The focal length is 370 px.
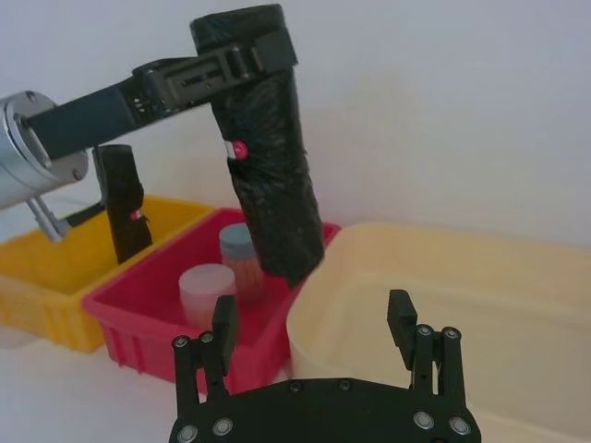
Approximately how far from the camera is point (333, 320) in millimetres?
397

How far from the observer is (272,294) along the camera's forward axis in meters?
0.442

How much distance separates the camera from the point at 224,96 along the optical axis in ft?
0.633

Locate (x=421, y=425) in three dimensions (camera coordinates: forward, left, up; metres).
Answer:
(0.098, -0.034, -0.056)

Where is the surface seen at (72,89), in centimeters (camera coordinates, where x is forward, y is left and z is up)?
(61.2, 37.9, 22.4)

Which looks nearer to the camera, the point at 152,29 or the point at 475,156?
the point at 475,156

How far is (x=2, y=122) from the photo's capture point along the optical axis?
0.185m

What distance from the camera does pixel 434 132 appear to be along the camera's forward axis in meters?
0.429

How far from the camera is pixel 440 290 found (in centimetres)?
44.4

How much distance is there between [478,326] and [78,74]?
690 millimetres

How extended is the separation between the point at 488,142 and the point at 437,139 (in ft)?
0.183

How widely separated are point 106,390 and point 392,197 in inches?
14.95

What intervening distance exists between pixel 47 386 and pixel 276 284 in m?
0.251

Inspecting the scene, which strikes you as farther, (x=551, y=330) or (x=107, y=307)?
(x=551, y=330)

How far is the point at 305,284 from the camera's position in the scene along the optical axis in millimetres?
327

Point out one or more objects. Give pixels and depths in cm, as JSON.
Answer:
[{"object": "bag", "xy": [272, 185], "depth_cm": 21.3}]

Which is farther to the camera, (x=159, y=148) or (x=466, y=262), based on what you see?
(x=159, y=148)

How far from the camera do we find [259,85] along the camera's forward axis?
19.4 cm
